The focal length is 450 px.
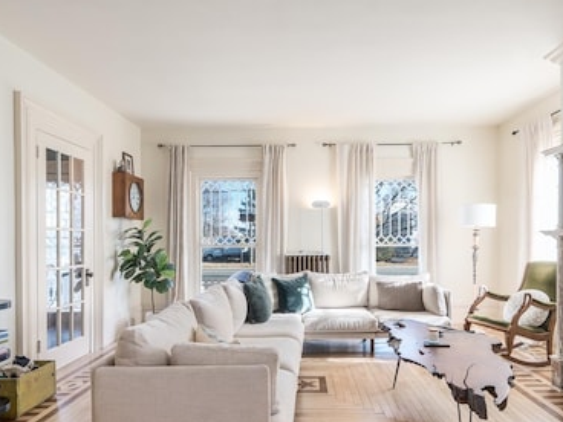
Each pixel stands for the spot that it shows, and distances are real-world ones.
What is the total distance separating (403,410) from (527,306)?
1.95 metres

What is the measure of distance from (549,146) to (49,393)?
5390 millimetres

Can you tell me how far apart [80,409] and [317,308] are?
2.75 metres

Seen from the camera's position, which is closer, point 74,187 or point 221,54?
point 221,54

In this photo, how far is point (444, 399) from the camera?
10.8 feet

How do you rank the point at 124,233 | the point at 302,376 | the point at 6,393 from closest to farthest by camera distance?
the point at 6,393
the point at 302,376
the point at 124,233

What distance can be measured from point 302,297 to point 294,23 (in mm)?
2866

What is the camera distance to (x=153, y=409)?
1932mm

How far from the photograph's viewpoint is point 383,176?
640cm

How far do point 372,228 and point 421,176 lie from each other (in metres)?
1.00

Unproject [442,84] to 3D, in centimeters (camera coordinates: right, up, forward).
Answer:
(167, 129, 470)

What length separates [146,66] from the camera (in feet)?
14.0

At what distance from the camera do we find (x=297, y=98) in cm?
518

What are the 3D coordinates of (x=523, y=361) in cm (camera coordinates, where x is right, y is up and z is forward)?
(240, -150, 428)

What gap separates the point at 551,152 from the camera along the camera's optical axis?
366 cm

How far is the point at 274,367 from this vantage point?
6.71 feet

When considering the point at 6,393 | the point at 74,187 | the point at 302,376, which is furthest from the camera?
the point at 74,187

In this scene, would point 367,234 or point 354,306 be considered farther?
point 367,234

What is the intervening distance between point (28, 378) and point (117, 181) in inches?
112

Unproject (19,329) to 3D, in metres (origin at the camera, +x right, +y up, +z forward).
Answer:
(-2.13, -0.98, 3.73)

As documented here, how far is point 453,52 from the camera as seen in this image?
388 centimetres

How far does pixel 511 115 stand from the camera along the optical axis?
5822 millimetres

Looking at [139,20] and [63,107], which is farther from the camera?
[63,107]
